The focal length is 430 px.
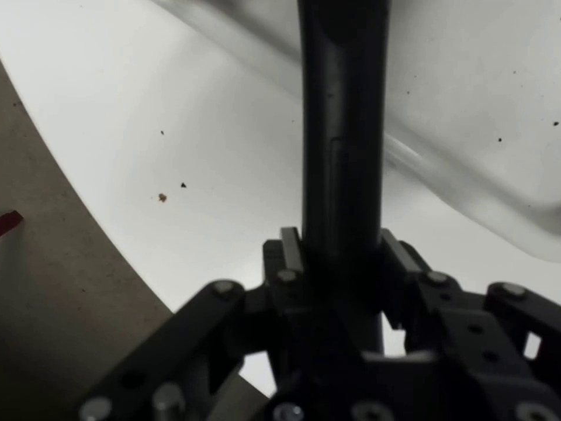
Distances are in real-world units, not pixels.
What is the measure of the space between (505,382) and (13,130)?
3.749 feet

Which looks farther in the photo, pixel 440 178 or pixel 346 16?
pixel 440 178

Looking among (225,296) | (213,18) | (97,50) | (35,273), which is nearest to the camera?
(225,296)

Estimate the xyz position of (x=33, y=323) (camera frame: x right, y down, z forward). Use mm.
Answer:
(-705, 322, 1185)

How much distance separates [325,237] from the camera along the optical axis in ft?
0.47

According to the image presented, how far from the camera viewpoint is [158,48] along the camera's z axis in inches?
8.20

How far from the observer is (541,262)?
22.3 cm

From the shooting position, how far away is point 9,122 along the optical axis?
0.97 meters

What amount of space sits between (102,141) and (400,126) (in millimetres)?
153

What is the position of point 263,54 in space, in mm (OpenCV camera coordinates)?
(-7, -66, 182)

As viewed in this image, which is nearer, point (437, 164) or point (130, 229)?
point (437, 164)

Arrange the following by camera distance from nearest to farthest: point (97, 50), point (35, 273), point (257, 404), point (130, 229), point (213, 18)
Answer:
point (213, 18) → point (97, 50) → point (130, 229) → point (35, 273) → point (257, 404)

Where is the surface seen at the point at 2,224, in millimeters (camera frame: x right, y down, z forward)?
(-659, 33, 978)

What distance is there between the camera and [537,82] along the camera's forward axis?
19.2 cm

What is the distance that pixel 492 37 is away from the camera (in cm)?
18.8

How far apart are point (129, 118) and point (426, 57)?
14.7cm

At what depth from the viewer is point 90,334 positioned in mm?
1180

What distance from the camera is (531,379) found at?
8.3cm

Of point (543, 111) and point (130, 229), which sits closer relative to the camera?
point (543, 111)

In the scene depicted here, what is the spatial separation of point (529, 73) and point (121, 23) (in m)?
0.19

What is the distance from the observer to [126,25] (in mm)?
206

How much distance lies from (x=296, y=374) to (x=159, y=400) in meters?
0.03
